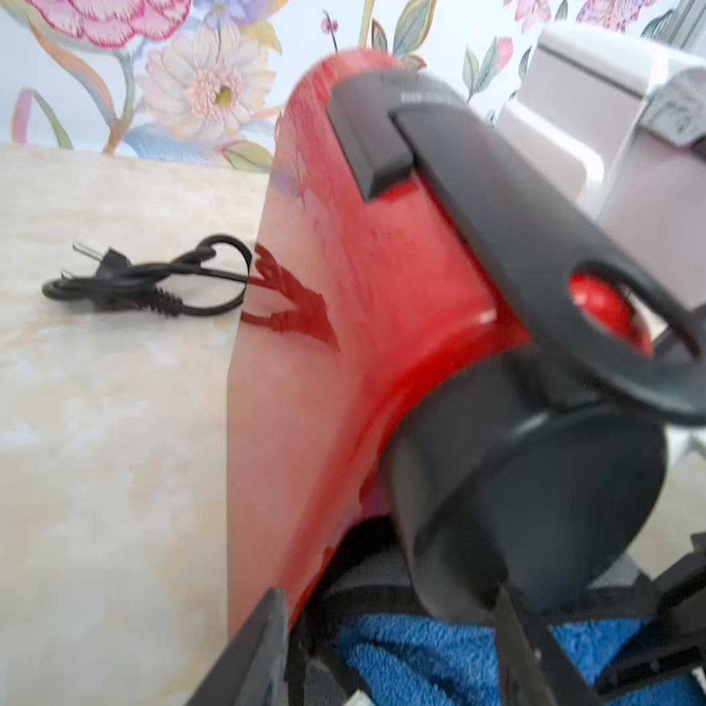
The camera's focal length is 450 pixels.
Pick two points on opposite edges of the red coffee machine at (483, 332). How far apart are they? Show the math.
Physical size ≈ 11.9 cm
Edge pixels: (483, 123), (483, 622)
Size in pixels = 622 - 123 = 499 px
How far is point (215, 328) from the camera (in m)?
0.33
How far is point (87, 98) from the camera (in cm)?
44.9
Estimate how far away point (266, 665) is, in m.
0.08
